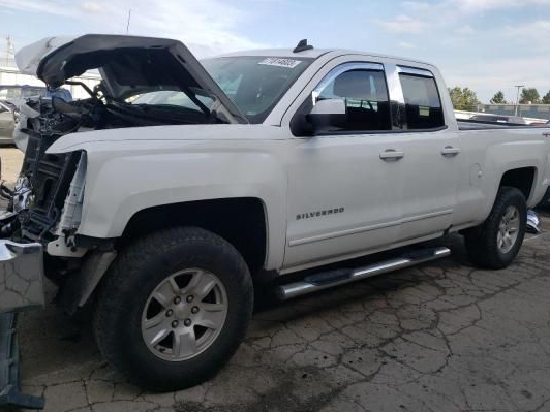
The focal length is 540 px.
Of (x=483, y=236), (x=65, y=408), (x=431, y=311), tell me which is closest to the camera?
(x=65, y=408)

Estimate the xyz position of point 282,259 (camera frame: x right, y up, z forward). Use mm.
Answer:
(48, -340, 3425)

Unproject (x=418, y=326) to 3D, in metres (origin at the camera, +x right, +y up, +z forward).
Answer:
(1.08, -0.91, 4.13)

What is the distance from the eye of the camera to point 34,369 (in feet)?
10.2

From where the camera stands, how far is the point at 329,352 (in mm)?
3590

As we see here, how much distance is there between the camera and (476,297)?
4.86 meters

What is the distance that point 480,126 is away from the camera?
553 cm

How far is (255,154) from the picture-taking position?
3118mm

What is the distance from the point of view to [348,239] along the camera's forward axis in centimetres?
380

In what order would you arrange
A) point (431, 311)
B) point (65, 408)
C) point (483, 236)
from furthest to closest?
point (483, 236), point (431, 311), point (65, 408)

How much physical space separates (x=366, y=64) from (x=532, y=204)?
3186mm

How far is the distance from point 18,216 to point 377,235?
2469 millimetres

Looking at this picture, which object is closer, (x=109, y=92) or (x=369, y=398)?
(x=369, y=398)

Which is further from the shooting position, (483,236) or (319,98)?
(483,236)

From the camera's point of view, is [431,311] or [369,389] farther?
[431,311]

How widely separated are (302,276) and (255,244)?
4.54 ft

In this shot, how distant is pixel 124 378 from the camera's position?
9.48 ft

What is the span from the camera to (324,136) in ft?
11.6

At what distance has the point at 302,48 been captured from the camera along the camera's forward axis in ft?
13.4

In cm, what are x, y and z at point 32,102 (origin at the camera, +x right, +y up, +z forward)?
(-173, 74, 376)

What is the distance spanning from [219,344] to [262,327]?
867 millimetres

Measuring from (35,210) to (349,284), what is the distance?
290 centimetres

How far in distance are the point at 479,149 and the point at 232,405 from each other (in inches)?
130
